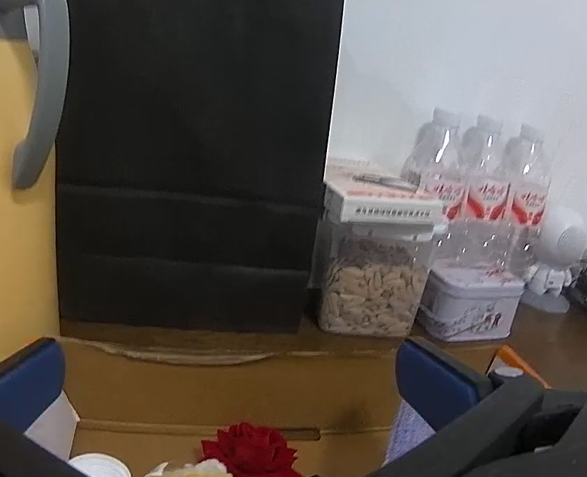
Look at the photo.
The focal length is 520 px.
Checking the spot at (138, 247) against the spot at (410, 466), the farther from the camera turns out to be the spot at (138, 247).
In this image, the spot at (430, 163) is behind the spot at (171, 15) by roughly 6.9 inches.
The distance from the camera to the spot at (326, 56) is 16.7 inches.
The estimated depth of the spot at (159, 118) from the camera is 16.9 inches.
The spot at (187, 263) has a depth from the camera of 18.4 inches.
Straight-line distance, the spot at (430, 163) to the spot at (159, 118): 12.3 inches.
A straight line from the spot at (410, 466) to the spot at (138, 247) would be 16.4 inches long.
